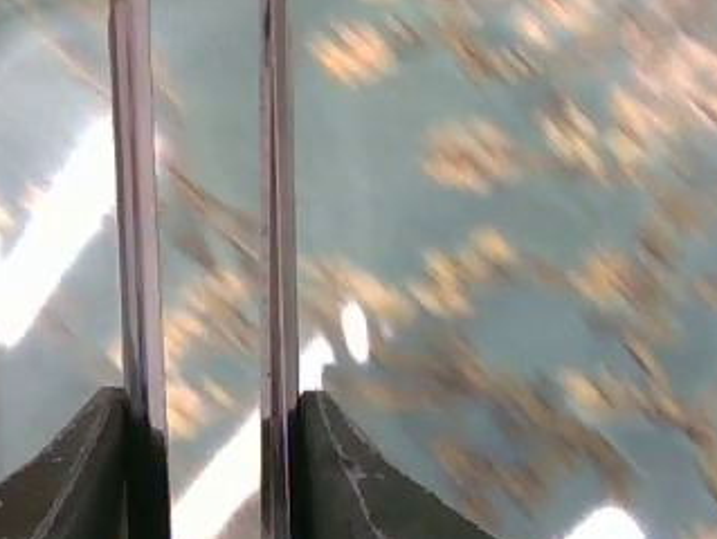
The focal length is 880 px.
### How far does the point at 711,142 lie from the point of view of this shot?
30.6 cm.

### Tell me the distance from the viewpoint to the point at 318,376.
30.5 cm.

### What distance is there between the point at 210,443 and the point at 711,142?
19.6 cm.

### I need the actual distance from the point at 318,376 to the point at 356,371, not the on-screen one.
1.3 cm.

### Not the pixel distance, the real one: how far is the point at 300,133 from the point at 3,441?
15.7 cm.

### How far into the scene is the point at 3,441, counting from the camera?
31.0 cm.

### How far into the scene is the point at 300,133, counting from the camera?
31.4 cm.

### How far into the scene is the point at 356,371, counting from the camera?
30.4 cm.

